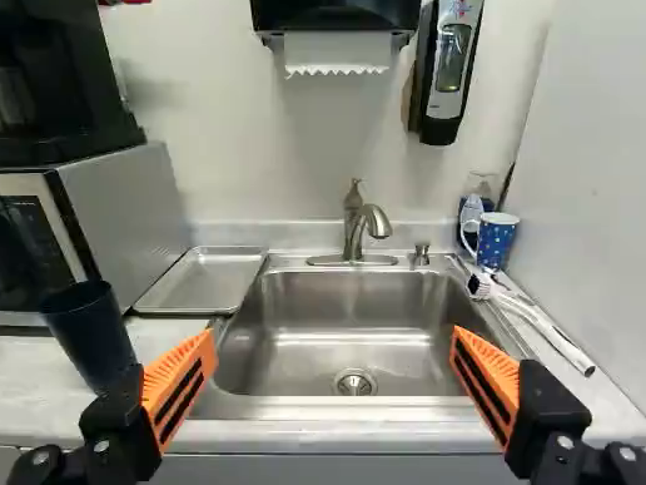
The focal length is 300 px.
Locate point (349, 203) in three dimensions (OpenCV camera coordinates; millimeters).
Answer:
(71, -98, 782)

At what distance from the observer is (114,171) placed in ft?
1.94

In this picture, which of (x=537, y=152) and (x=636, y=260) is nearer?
(x=636, y=260)

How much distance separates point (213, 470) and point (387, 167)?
78.4 centimetres

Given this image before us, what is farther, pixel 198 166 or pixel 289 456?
pixel 198 166

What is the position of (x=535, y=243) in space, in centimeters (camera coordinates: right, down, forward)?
(49.9, 0.4, 68.2)

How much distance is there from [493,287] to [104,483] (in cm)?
70.8

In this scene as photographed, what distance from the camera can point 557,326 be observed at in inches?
23.00

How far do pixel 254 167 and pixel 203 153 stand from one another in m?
0.14

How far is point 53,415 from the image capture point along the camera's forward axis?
0.43m

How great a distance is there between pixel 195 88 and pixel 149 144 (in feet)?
0.64

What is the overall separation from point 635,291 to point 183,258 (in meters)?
0.96

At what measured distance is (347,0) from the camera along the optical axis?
533mm

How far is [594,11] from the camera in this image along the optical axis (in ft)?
1.76

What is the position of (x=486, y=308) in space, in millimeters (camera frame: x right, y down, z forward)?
(360, 147, 633)

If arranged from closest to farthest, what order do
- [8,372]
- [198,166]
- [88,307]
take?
1. [88,307]
2. [8,372]
3. [198,166]

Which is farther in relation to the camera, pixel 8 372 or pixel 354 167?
pixel 354 167

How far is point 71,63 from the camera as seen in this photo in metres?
0.54

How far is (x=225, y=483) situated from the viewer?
1.408 ft

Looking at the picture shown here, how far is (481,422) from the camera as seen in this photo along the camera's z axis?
15.68 inches

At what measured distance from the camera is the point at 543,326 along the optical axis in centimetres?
54.9

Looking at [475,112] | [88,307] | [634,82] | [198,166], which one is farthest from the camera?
[198,166]

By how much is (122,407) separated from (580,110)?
0.79m
